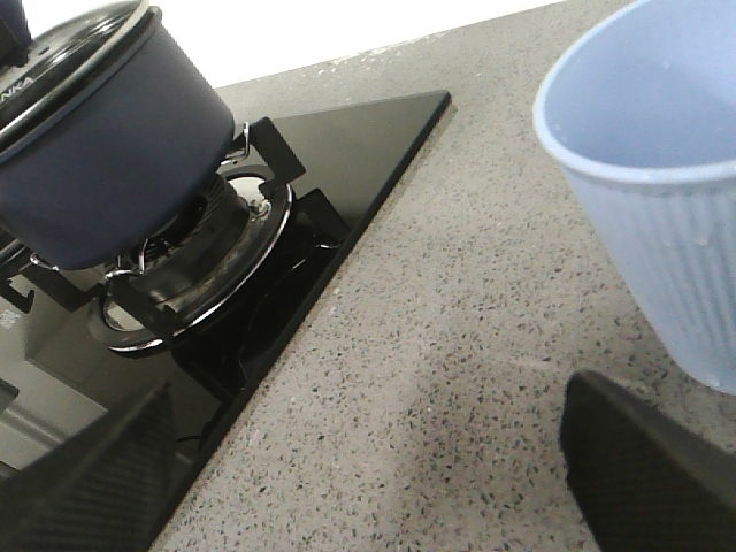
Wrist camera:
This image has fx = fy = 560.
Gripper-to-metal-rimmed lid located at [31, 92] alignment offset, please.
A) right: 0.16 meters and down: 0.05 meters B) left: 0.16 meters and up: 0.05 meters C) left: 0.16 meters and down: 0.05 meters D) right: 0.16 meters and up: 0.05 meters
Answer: B
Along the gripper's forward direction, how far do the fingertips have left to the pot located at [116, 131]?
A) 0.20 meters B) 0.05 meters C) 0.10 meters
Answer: A
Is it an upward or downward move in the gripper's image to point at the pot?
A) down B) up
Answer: B
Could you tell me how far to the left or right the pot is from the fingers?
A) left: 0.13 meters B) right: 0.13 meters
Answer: A
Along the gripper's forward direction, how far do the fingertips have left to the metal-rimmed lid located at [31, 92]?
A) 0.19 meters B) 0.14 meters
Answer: A
